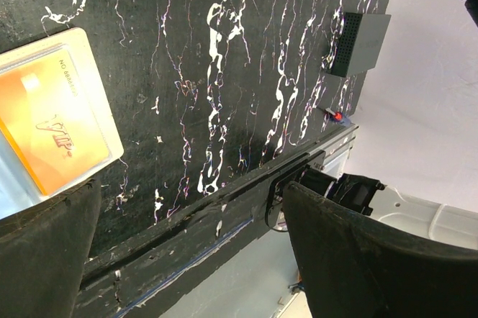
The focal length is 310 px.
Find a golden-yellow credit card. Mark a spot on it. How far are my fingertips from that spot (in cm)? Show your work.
Where the fingertips would meet: pixel (190, 185), depth ~ 14.9 cm
Golden-yellow credit card: pixel (32, 98), depth ~ 18.3 cm
Ahead = object depth - fingertip depth = 18.3 - 14.9 = 3.4 cm
Right of the fingertips ~ -9.4 cm
Down from the fingertips ~ -4.7 cm
Straight-line distance = sqrt(ahead**2 + right**2 + down**2) = sqrt(3.4**2 + (-9.4)**2 + (-4.7)**2) = 11.0 cm
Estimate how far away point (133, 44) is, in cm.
23.1
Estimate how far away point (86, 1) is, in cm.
19.4
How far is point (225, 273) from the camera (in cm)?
51.1
